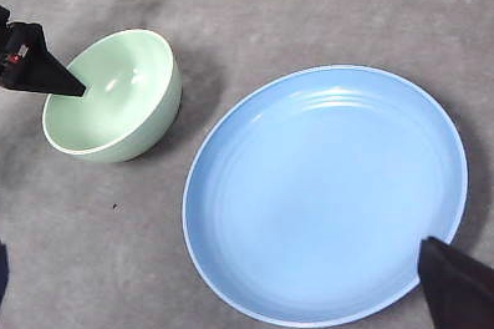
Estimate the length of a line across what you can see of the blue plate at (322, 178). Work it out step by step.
Physical size ≈ 19.4 cm
Edge pixels: (236, 308), (411, 82)
Size in pixels = sqrt((411 - 236)^2 + (308 - 82)^2) = 286 px
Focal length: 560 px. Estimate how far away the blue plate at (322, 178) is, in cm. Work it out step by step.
Distance from the camera = focal length * physical size / size in pixels = 560 * 19.4 / 286 = 38.0 cm
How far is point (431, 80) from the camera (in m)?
0.418
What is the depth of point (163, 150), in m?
0.494
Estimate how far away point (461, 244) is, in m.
0.346
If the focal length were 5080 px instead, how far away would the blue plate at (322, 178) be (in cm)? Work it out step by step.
Distance from the camera = focal length * physical size / size in pixels = 5080 * 19.4 / 286 = 344.6 cm
